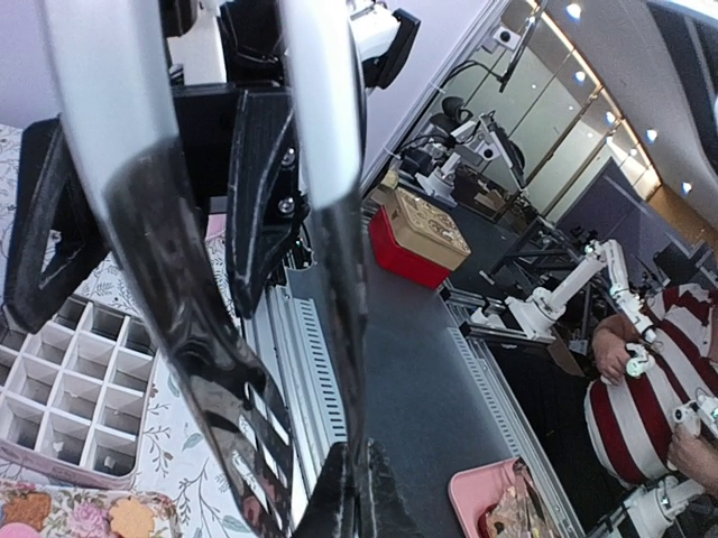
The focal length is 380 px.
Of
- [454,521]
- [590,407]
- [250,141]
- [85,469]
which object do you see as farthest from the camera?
[590,407]

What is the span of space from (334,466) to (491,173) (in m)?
5.317

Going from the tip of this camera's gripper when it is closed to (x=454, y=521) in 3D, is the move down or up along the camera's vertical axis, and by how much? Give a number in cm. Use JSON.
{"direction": "down", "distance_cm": 30.2}

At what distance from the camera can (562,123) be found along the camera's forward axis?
4.047 metres

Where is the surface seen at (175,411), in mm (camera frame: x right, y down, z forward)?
(-197, 162, 364)

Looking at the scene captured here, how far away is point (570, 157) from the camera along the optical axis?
13.766 ft

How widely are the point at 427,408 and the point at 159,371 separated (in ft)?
1.342

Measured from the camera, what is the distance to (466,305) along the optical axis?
0.932 meters

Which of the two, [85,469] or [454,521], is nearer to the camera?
[85,469]

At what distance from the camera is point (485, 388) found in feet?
2.344

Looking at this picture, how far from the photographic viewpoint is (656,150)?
12.273 ft

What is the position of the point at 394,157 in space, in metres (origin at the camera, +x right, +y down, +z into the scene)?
(0.087, -0.242, 0.844)

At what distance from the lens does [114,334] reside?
0.358 meters

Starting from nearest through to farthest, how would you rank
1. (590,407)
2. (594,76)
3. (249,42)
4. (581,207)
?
(249,42) → (590,407) → (581,207) → (594,76)

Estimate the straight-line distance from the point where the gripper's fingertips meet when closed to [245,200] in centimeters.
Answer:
7.6

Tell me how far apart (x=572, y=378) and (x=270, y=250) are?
3.506ft

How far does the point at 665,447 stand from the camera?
0.646 meters

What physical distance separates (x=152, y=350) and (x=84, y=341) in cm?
7.8

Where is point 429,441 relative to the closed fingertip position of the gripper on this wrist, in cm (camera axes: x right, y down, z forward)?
(11.0, 21.6, 43.4)

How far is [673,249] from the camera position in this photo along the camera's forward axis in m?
2.380

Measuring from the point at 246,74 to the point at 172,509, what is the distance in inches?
14.13

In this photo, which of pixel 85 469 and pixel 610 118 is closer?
pixel 85 469

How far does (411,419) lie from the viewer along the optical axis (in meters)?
0.546

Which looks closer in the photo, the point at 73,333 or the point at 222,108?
the point at 222,108

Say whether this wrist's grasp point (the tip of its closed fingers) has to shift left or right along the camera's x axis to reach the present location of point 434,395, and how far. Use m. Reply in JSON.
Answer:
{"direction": "right", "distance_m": 0.133}

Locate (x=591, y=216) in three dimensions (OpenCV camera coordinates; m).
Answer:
(2.314, -0.461, 3.254)

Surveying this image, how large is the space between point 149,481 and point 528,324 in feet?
3.201
